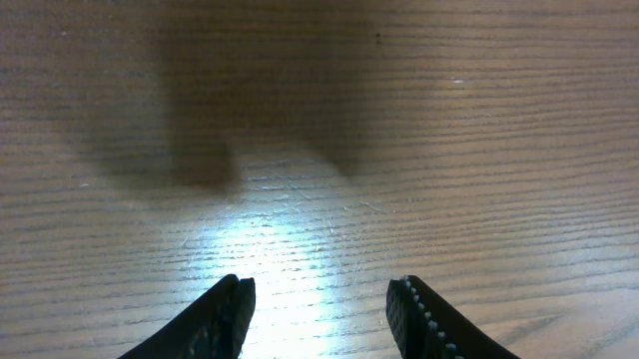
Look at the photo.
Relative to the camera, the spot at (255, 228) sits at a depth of 129 mm.
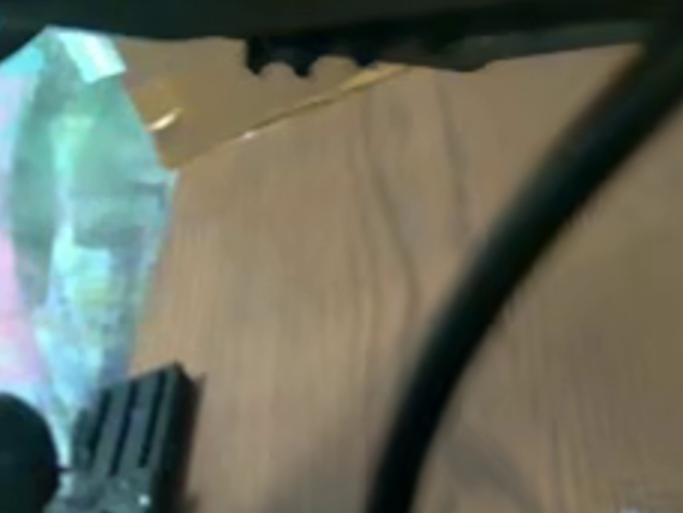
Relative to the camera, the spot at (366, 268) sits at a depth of 645 mm.
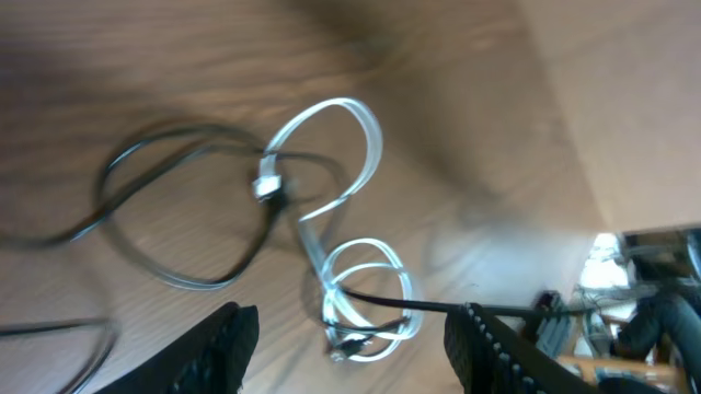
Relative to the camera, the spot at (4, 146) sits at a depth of 197 mm.
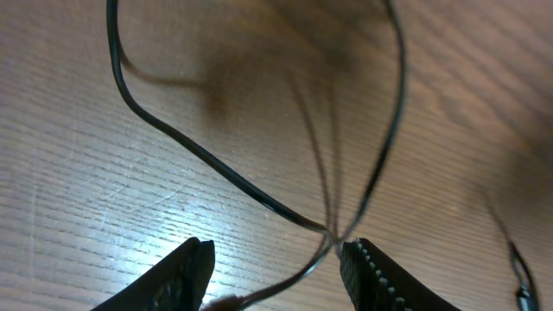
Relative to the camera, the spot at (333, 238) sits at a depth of 179 mm.
